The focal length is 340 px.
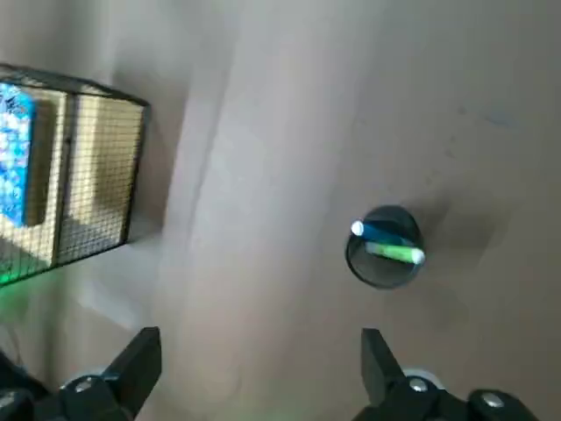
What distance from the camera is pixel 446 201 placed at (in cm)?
45.7

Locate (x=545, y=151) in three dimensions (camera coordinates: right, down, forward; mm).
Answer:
(317, -73, 405)

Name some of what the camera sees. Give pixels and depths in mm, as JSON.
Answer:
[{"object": "green marker", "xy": [394, 253], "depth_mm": 407}, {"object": "blue marker", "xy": [381, 233], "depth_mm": 402}]

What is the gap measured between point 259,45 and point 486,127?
33.7 centimetres

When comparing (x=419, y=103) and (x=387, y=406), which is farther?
(x=419, y=103)

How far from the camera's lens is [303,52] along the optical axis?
1.609 ft

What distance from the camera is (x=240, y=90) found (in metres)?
0.539

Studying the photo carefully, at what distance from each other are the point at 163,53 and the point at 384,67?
373 millimetres

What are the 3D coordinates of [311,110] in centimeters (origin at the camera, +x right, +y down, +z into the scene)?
(4.4, -15.1, 50.3)

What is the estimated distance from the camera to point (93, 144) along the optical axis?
66.9 cm

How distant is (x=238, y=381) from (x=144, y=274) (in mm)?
289

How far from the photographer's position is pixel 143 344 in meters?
0.123

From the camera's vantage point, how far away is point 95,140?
66.5 cm

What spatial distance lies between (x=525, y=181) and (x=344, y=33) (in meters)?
0.304

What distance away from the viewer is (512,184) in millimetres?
424

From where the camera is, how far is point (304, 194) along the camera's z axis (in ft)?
1.750

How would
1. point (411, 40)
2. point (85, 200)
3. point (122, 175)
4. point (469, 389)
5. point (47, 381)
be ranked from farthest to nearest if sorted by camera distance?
point (47, 381), point (85, 200), point (122, 175), point (469, 389), point (411, 40)

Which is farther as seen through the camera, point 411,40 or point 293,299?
point 293,299
